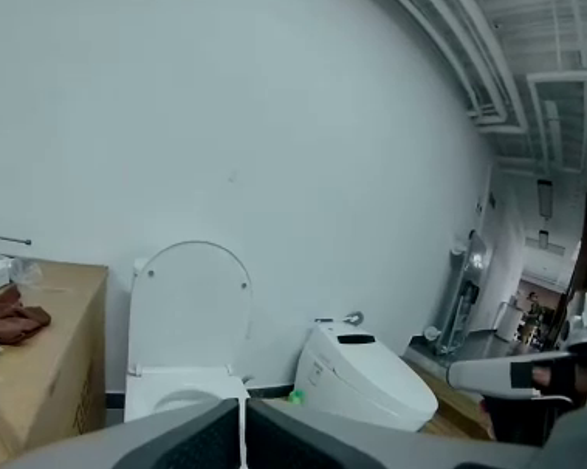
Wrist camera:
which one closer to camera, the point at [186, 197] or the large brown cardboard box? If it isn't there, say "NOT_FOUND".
The large brown cardboard box.
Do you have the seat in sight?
Yes.
